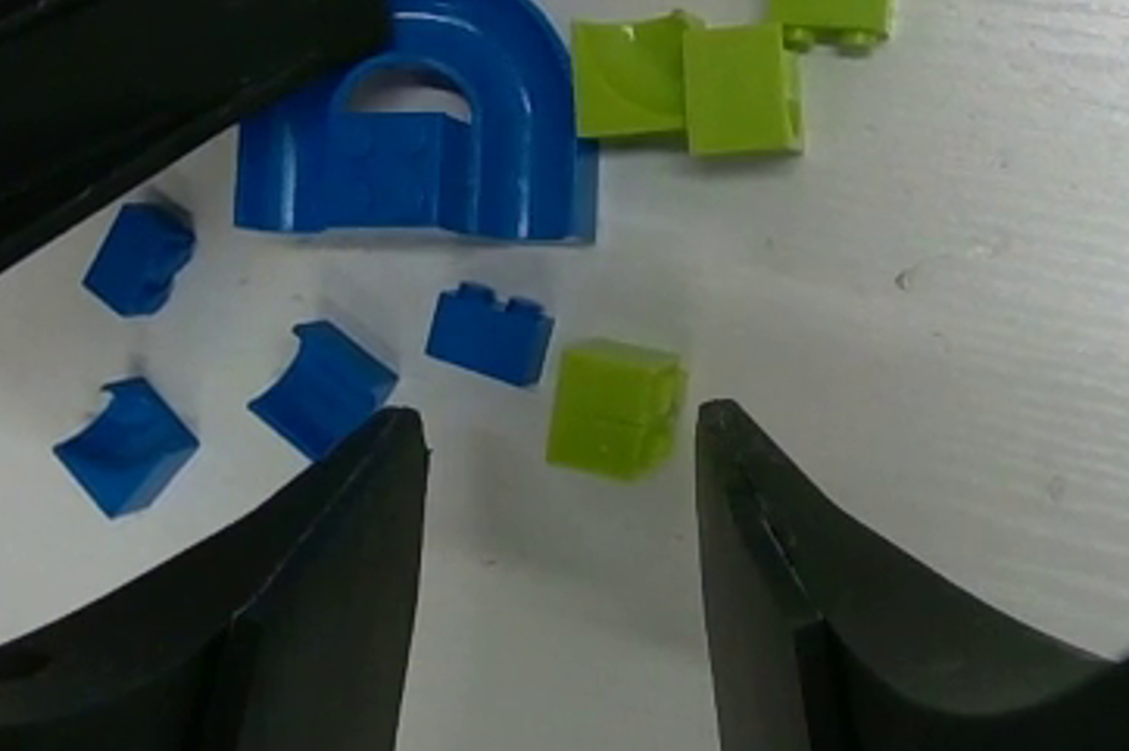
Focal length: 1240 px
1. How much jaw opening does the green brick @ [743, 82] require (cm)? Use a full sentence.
In reality, the green brick @ [743, 82] is 1.4 centimetres wide.
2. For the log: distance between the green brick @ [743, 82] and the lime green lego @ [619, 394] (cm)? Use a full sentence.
The green brick @ [743, 82] and the lime green lego @ [619, 394] sit about 4.4 centimetres from each other.
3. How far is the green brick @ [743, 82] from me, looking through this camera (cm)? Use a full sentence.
From the lens, the green brick @ [743, 82] is about 15.7 centimetres away.
